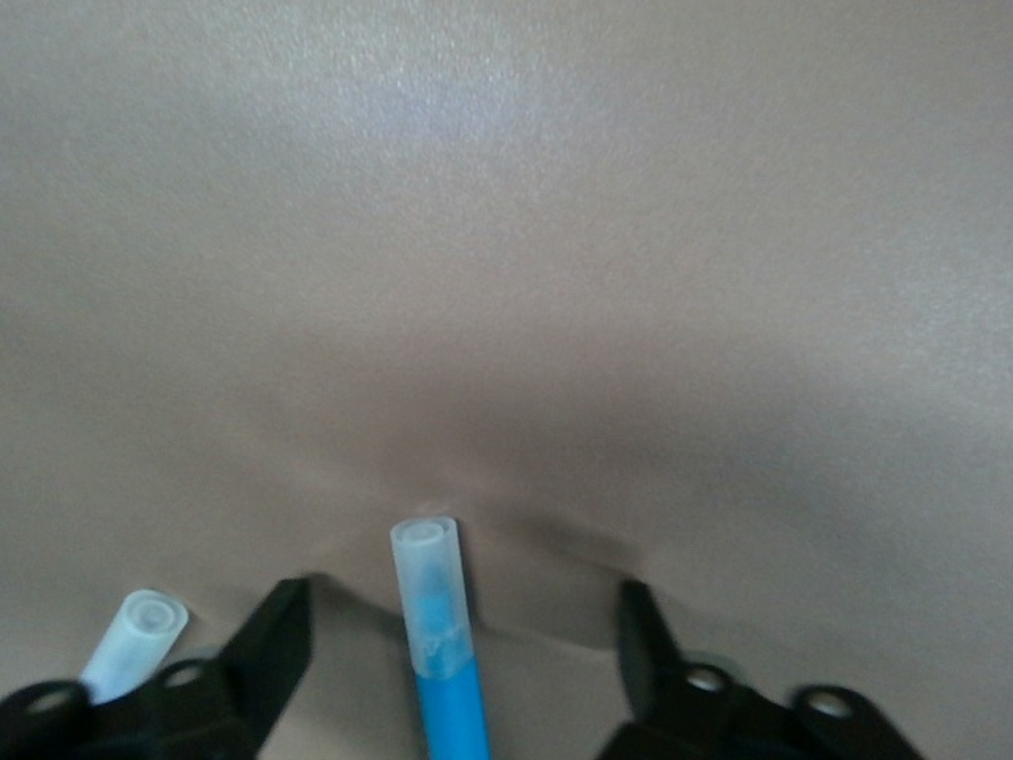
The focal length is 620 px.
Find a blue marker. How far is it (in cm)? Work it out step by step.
Location: (428, 550)
Edge pixels: (410, 645), (471, 636)
Apparent size = √((471 − 410)² + (645 − 636)²) = 62 px
Physical size ≈ 1.5 cm
Distance = focal length × physical size / apparent size = 620 × 1.5 / 62 = 15.0 cm
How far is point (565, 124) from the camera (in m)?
0.129
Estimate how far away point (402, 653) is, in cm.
15.6
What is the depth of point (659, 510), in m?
0.145
